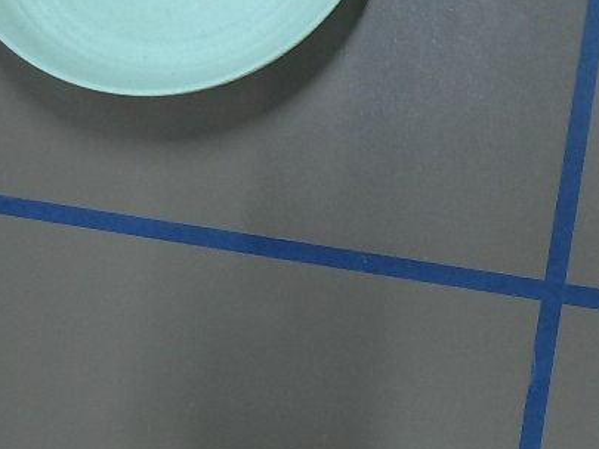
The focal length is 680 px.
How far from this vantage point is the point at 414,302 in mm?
342

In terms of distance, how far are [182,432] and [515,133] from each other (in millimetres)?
229

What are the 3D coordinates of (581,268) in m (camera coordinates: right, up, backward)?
(0.141, -0.022, -0.334)

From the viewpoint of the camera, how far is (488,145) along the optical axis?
0.350 metres

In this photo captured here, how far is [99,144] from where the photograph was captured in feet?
1.236

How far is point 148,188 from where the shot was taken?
14.54 inches

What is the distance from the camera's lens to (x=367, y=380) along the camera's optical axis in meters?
0.339

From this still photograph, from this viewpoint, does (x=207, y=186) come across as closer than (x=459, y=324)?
No

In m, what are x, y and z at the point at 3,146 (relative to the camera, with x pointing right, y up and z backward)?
(-0.162, 0.042, -0.384)

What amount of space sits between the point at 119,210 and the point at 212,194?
0.168 feet

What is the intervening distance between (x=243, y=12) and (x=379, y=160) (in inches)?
4.21

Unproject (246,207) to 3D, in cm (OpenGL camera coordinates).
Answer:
(-2.8, 0.9, -36.1)

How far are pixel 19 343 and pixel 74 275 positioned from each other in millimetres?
46

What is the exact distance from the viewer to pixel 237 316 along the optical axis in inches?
13.86

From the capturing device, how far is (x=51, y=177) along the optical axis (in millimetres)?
377

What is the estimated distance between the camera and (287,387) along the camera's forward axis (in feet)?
1.125

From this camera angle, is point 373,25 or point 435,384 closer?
point 435,384

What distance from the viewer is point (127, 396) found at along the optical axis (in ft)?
1.156

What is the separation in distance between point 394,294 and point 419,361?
0.036 metres

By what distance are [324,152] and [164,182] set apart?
87 millimetres
